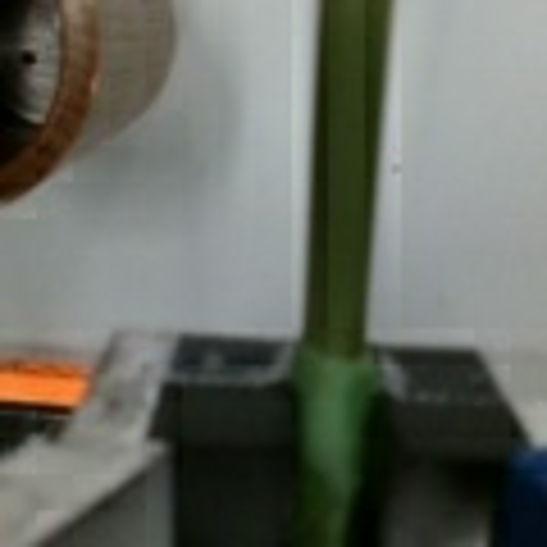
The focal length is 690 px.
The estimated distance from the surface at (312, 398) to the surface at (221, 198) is 26.4 cm.
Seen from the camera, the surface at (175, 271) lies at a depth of 33.3 cm.
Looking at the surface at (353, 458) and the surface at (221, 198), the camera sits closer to the surface at (353, 458).
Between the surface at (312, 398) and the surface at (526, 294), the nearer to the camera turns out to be the surface at (312, 398).
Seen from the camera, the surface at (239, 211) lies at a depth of 32.3 cm.
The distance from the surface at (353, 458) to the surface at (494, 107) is 27.5 cm.
